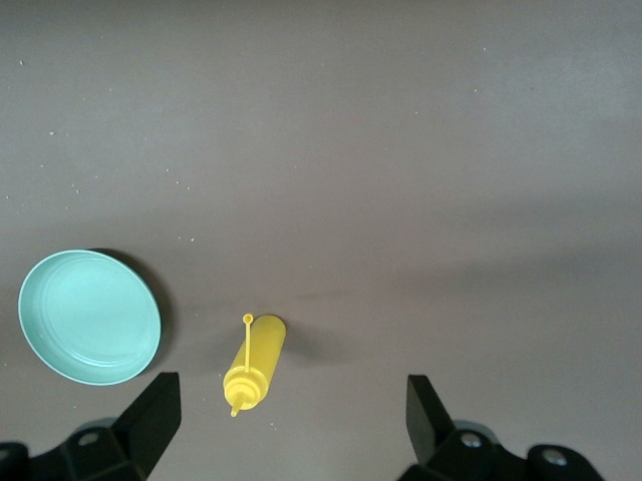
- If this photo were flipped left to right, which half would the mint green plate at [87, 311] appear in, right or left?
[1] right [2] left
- [1]
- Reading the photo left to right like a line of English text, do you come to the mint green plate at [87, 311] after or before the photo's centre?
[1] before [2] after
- [1]
